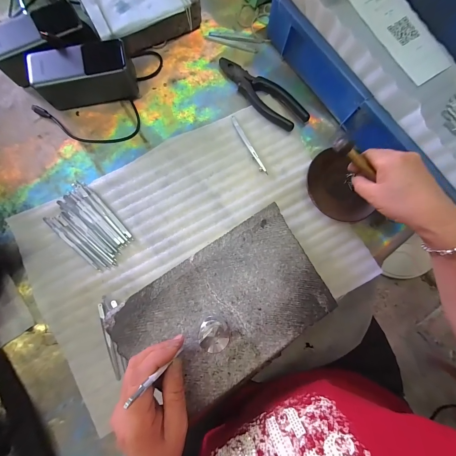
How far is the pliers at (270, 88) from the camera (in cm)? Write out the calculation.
Edge pixels: (226, 58), (303, 123)
True span across the view ≈ 15.9 cm
Apparent span = √((303 − 226)² + (123 − 58)²) = 101 px
Focal length ≈ 240 px
Depth = focal length × true span ÷ apparent span = 240 × 15.9 ÷ 101 = 37.8 cm
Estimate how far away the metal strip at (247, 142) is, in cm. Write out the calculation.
Edge pixels: (231, 116), (266, 174)
True span across the view ≈ 10.4 cm
Apparent span = √((266 − 231)² + (174 − 116)²) = 68 px
Depth = focal length × true span ÷ apparent span = 240 × 10.4 ÷ 68 = 36.7 cm
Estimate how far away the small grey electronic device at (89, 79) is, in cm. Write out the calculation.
Edge pixels: (29, 83), (134, 66)
True span across the view ≈ 15.3 cm
Apparent span = √((134 − 29)² + (83 − 66)²) = 106 px
Depth = focal length × true span ÷ apparent span = 240 × 15.3 ÷ 106 = 34.6 cm
